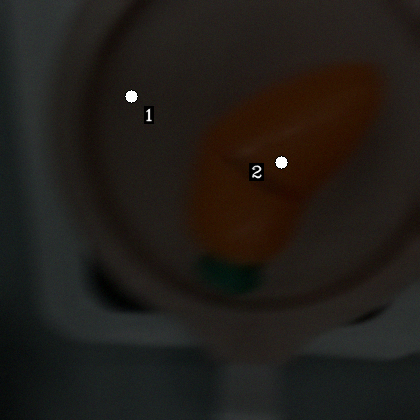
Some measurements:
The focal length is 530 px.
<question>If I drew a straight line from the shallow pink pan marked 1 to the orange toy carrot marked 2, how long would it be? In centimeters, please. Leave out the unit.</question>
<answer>6.0</answer>
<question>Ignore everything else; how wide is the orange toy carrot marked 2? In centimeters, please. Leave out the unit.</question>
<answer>3.1</answer>
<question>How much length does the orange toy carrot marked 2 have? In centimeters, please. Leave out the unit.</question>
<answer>6.1</answer>
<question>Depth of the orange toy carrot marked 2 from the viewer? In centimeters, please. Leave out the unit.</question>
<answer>13.6</answer>
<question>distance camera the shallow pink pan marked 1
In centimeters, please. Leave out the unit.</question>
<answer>16.8</answer>
